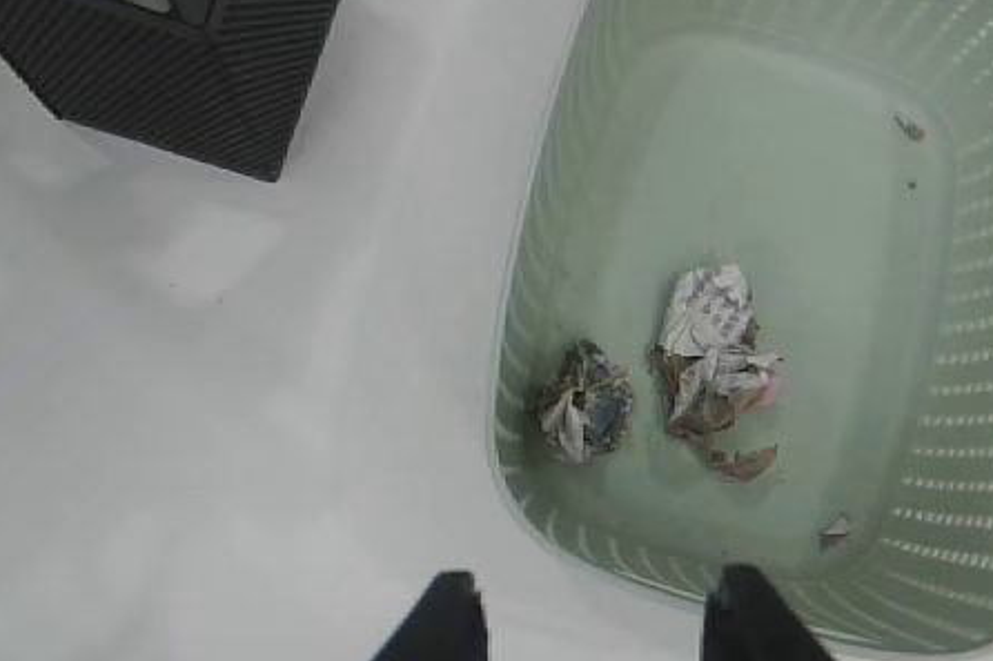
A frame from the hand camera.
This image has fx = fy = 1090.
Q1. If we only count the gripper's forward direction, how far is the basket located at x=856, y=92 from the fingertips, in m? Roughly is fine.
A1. Approximately 0.29 meters.

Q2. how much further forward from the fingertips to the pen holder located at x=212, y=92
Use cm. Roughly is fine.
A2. Approx. 19 centimeters.

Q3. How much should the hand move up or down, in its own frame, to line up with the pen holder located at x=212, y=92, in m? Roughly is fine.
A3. Move 0.02 meters up.

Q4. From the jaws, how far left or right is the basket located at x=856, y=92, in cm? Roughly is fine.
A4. 10 centimeters right, more or less.

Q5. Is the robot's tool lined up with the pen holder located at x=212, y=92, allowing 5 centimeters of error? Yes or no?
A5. No.

